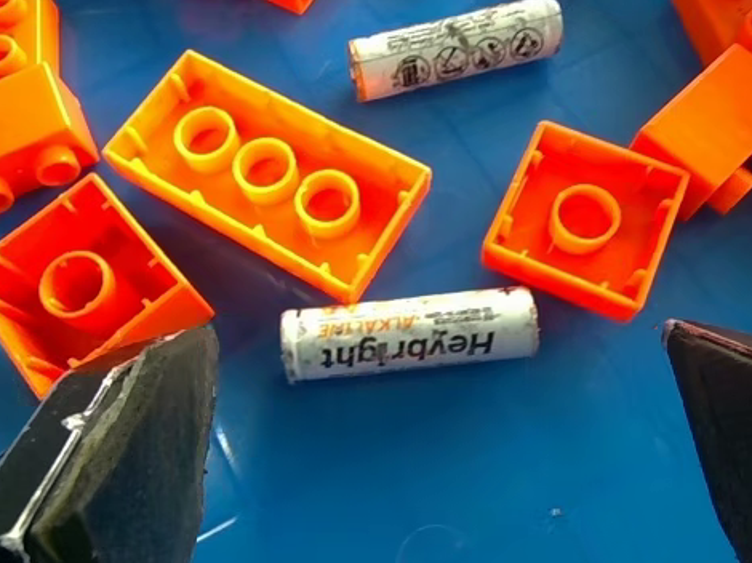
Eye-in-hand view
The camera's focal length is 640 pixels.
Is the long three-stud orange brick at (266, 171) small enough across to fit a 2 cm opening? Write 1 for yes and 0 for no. 0
